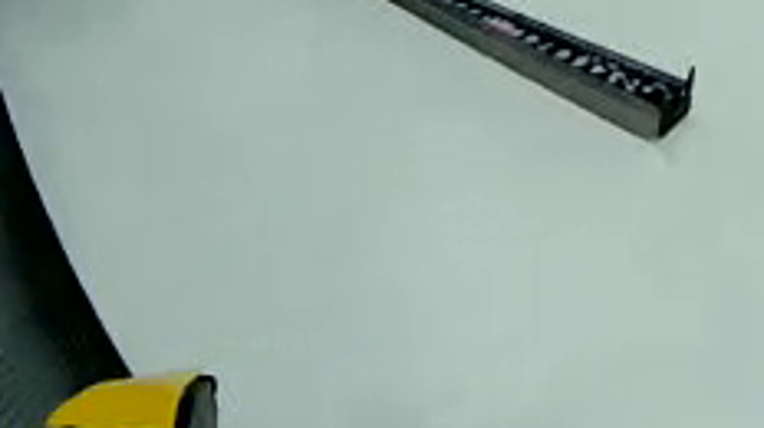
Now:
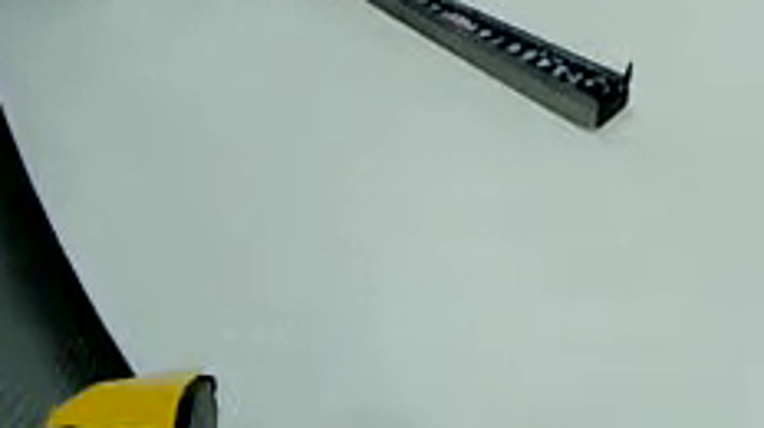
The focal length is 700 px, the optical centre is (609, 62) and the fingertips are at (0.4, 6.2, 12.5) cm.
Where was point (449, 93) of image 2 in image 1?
[493, 103]
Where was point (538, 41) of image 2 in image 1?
[590, 46]
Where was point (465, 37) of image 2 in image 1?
[510, 44]
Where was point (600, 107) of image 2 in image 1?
[662, 114]
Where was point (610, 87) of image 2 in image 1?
[672, 93]
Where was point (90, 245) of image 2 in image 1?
[101, 273]
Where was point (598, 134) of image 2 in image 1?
[658, 143]
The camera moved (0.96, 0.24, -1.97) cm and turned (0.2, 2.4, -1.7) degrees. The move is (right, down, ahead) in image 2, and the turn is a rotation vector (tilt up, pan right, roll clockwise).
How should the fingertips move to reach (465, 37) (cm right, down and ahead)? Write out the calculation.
In image 1: (510, 44)
Lens distortion: too large to triangulate
Depth by eye ~ 36.3 cm
Right of the camera = (x - centre x) * depth / focal length = (465 - 609) * 36.3 / 700 = -7.5 cm
Down from the camera = (y - centre y) * depth / focal length = (37 - 62) * 36.3 / 700 = -1.3 cm
From the fingertips = (right, down, depth) - fingertips = (-7.5, -1.3, 36.3) - (0.4, 6.2, 12.5) = (-7.9, -7.5, 23.8) cm
Between the fingers? no
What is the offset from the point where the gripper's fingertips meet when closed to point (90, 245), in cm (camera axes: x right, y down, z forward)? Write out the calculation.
In image 1: (101, 273)
Lens distortion: too large to triangulate
Depth by eye ~ 23.6 cm
Right of the camera ~ -22.7 cm
Down from the camera ~ 8.0 cm
From the fingertips = (right, down, depth) - fingertips = (-22.7, 8.0, 23.6) - (0.4, 6.2, 12.5) = (-23.1, 1.8, 11.1) cm
Between the fingers? no
